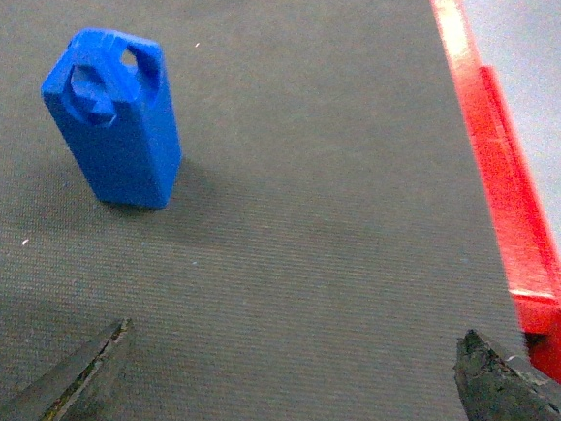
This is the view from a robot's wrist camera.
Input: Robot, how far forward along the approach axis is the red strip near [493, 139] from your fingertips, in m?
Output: 0.225m
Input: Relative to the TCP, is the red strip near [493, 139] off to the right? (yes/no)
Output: Yes
